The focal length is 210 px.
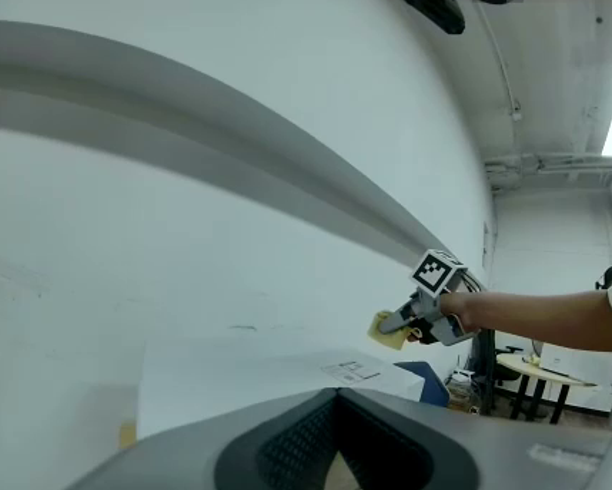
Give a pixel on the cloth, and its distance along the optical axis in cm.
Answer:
[390, 341], 37.6 cm

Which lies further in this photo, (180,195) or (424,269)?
(180,195)

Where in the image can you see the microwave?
(256,366)

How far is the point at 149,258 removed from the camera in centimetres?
43.6

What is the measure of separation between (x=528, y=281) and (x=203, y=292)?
141.28 inches

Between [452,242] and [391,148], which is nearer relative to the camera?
[391,148]

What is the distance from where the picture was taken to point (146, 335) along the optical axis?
406 mm

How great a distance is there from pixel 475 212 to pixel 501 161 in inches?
48.91

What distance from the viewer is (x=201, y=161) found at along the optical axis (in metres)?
0.52

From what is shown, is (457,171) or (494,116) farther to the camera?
(494,116)

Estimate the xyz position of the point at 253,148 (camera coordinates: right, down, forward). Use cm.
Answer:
(-15.1, -27.6, 60.7)

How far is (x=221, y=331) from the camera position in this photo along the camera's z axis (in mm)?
515

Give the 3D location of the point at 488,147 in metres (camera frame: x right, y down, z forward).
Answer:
(2.153, -1.311, 2.066)

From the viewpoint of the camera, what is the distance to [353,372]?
1.084ft

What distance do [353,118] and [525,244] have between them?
3314mm

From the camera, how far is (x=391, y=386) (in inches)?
11.14

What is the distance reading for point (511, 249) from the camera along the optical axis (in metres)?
2.33

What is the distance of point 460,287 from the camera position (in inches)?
12.70

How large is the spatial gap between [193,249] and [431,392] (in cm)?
125.1
